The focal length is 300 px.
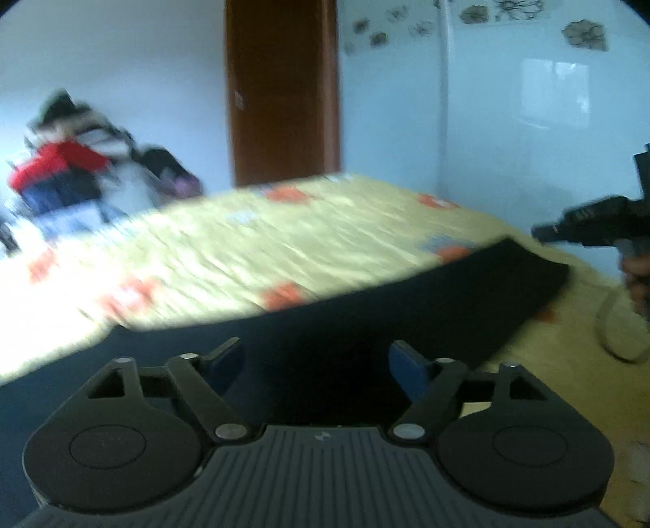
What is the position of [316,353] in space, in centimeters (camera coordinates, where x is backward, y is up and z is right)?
(-23.2, -6.3, -0.4)

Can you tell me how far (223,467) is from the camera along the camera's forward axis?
0.154ft

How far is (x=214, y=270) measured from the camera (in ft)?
1.24

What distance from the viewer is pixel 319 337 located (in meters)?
0.25

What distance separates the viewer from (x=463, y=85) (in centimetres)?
74.9

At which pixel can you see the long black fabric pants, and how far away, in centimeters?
(406, 317), 26.7 centimeters

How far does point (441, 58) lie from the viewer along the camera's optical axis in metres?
0.78

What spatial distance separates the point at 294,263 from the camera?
0.39 m

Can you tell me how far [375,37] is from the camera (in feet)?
3.35

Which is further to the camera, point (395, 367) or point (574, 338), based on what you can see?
point (574, 338)

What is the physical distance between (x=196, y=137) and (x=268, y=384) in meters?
2.42

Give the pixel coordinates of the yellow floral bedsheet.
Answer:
(252, 252)

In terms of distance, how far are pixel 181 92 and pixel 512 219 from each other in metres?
2.37

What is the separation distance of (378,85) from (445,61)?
1.338 ft

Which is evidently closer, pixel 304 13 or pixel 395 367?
pixel 395 367

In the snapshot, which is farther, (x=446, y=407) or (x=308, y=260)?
(x=308, y=260)

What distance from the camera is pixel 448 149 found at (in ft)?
2.97

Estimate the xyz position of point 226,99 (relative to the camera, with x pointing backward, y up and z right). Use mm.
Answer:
(-2086, 1403, -775)

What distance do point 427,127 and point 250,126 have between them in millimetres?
1753
